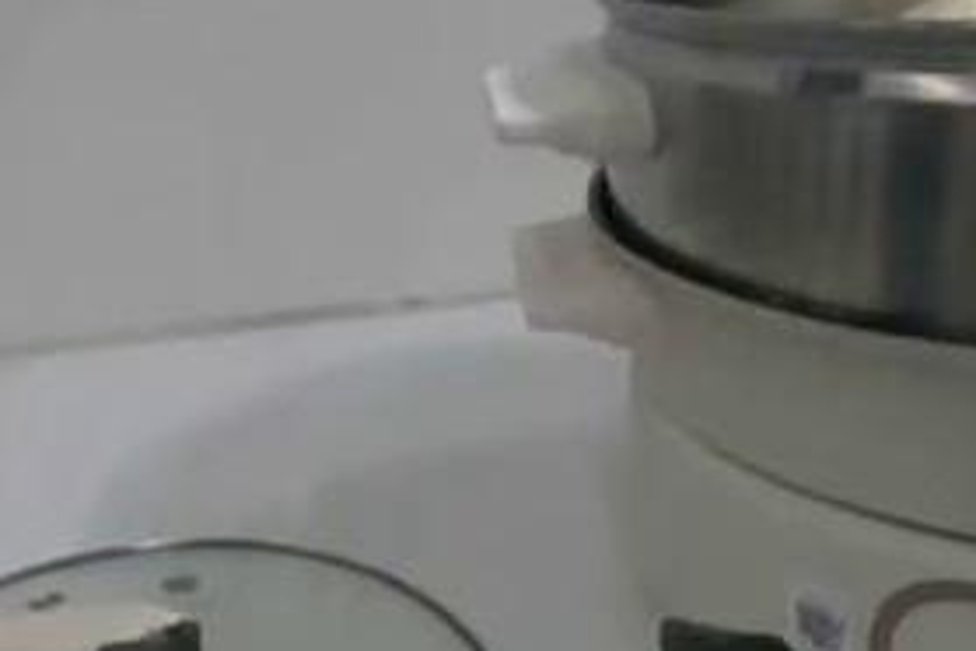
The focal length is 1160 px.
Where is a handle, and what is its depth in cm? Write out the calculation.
Pixel: (568, 103)
Endpoints: (496, 122), (650, 92)
Apparent span = √((650 - 496)² + (122 - 92)²) = 157 px
True span ≈ 4.5 cm
Distance from the camera = focal length × true span / apparent span = 1160 × 4.5 / 157 = 33.2 cm
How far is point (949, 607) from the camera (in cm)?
30.0
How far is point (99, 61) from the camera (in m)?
0.66
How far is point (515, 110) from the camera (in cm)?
34.1
